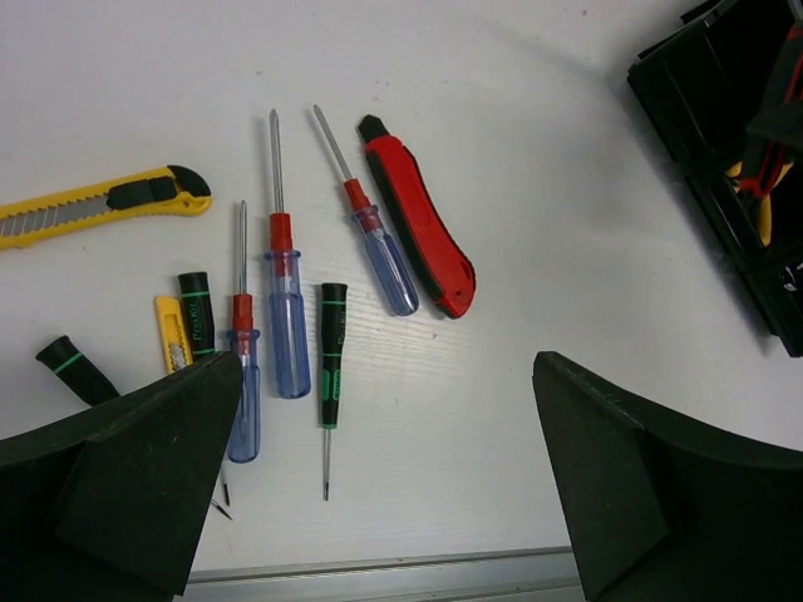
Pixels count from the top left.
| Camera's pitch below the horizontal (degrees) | 65 |
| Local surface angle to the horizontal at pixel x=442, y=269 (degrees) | 14 |
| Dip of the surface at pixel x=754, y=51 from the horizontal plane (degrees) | 89 |
